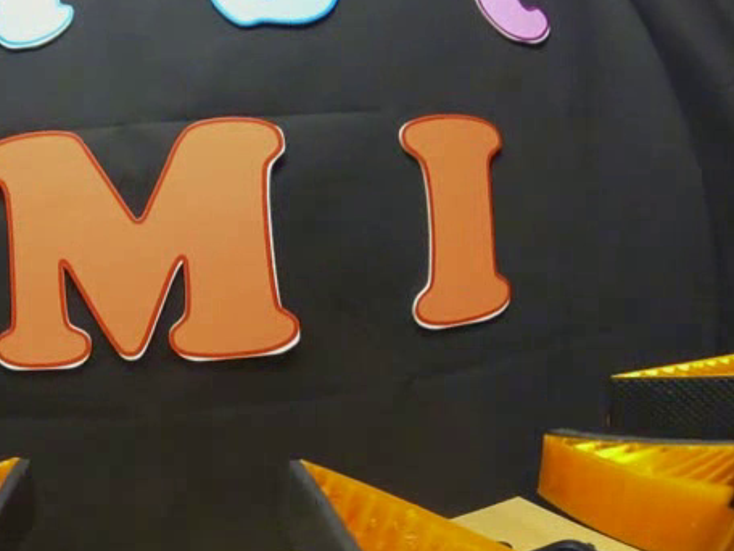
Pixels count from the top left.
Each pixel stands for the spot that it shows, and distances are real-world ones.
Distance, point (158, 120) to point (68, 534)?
Looks like 673 mm.
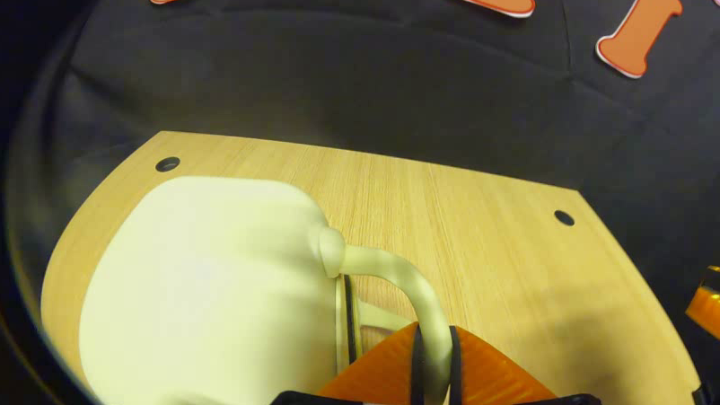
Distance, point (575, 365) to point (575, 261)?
Looks like 260 mm.
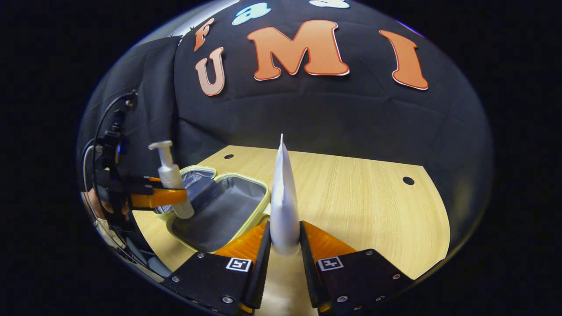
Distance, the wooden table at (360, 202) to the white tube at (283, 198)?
Looks like 342 mm.
